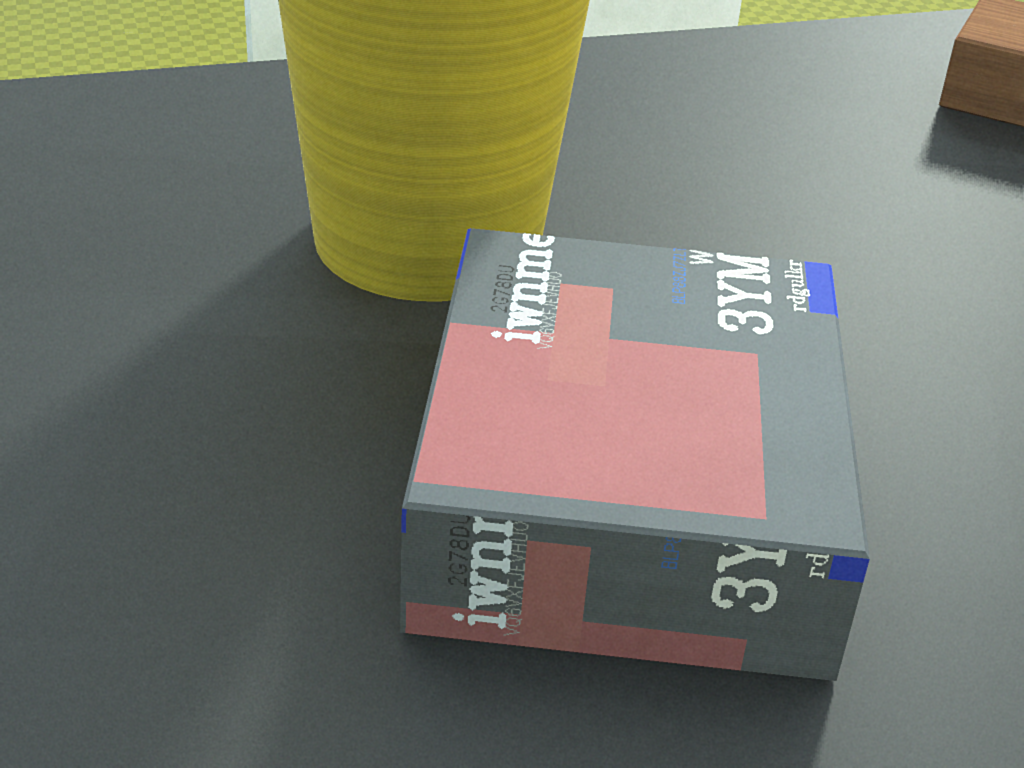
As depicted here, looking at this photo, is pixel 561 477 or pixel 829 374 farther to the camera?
pixel 829 374

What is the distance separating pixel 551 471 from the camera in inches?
9.50

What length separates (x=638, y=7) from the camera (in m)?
1.736

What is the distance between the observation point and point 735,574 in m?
0.235

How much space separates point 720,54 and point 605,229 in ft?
0.354

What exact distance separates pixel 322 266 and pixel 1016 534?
0.158 meters

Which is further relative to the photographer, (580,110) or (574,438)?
(580,110)

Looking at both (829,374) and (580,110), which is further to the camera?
(580,110)

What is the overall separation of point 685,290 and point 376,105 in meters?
0.071

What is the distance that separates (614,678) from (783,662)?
28mm

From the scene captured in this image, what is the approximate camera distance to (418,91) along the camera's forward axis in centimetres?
29.3

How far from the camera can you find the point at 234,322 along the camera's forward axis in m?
0.319

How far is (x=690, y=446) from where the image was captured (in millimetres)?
248

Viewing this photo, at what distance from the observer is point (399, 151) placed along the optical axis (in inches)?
11.94

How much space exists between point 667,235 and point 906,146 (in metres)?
0.085

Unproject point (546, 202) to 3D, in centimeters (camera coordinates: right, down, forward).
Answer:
(0.8, -4.0, 33.4)

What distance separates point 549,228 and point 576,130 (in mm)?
51

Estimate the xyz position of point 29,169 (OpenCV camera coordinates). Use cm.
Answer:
(-11.7, -5.2, 36.5)

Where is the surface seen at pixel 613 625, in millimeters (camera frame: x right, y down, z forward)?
(16, 39, 244)

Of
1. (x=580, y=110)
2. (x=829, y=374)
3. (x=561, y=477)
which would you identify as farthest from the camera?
(x=580, y=110)

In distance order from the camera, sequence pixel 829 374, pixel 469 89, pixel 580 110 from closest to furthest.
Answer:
pixel 829 374
pixel 469 89
pixel 580 110

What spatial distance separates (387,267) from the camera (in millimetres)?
325

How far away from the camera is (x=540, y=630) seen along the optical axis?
9.71 inches
